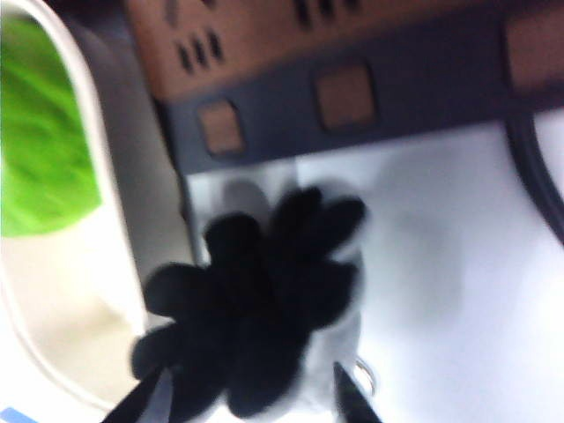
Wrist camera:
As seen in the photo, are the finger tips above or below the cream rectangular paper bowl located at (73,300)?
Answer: Below.
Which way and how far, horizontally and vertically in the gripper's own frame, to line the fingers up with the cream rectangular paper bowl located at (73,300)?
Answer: 4.6 in left, then 3.4 in down.
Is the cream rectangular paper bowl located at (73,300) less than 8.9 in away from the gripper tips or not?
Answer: Yes.
